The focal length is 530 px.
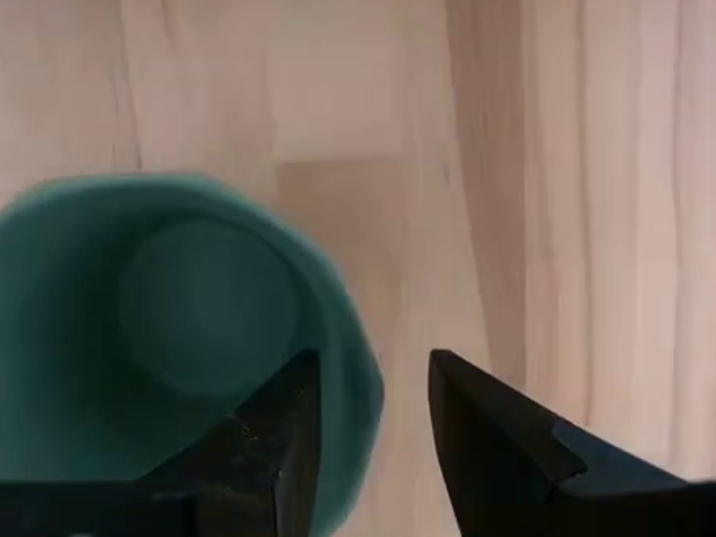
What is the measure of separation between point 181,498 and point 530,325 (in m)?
0.197

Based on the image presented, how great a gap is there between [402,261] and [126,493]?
172 mm

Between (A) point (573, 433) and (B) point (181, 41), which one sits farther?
(B) point (181, 41)

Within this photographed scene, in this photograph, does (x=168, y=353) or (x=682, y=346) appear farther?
(x=682, y=346)

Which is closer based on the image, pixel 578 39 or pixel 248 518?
pixel 248 518

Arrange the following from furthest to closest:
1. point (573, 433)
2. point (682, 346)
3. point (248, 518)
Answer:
point (682, 346), point (573, 433), point (248, 518)

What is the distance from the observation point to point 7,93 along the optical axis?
0.172 metres

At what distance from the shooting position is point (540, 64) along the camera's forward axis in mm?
199

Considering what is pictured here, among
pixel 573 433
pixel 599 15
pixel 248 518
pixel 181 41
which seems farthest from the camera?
pixel 599 15

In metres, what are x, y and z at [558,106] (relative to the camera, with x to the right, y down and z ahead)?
(0.075, -0.060, 0.202)

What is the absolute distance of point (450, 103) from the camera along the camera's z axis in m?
0.196

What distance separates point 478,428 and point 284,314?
11.4 centimetres

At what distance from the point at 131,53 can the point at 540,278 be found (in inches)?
6.74

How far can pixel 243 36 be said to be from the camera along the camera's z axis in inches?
7.14

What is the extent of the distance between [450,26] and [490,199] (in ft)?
0.209

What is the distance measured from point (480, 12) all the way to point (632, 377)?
0.518 ft

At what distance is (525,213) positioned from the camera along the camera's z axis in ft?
0.677

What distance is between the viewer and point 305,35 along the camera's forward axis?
0.184m

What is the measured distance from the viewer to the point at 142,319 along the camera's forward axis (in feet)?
0.586

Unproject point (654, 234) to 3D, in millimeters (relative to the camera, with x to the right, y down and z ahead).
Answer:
(118, -14, 215)

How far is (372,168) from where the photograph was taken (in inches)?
7.67

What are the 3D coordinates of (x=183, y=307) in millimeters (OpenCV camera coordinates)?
(-61, 14, 180)

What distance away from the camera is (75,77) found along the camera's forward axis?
0.175 metres
